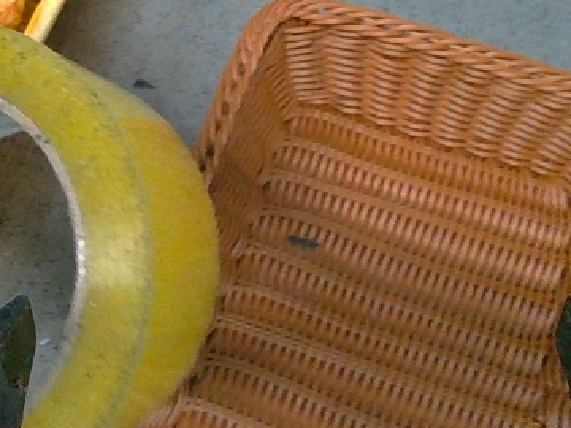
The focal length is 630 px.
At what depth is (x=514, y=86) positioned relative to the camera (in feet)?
1.092

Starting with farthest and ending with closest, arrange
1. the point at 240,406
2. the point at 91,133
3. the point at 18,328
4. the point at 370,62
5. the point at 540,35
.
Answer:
the point at 540,35
the point at 370,62
the point at 240,406
the point at 91,133
the point at 18,328

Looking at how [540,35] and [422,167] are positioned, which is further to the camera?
[540,35]

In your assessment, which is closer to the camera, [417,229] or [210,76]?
[417,229]

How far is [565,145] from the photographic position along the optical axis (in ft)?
1.170

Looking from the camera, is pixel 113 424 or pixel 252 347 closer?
pixel 113 424

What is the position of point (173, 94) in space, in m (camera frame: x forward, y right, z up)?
(0.375, -0.068, 0.073)

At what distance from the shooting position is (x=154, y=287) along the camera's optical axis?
123 millimetres

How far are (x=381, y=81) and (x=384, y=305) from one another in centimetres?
12.1

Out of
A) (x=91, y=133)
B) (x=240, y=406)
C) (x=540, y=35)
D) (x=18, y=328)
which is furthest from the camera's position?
(x=540, y=35)

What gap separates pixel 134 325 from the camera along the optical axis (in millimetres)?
121

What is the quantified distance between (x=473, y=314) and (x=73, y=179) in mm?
268

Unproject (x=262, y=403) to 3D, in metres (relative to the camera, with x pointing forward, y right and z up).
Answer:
(0.317, -0.012, -0.093)

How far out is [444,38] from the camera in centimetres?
32.8

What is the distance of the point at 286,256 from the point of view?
1.116ft

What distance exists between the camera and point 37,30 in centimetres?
31.1

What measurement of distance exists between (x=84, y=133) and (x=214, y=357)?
8.51 inches

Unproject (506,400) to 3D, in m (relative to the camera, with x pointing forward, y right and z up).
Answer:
(0.333, 0.110, -0.093)

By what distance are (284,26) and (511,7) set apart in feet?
0.601

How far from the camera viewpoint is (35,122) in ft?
0.414

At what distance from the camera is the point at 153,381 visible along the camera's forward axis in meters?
0.134

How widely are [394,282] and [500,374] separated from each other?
0.069m

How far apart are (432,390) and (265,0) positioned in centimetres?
25.4
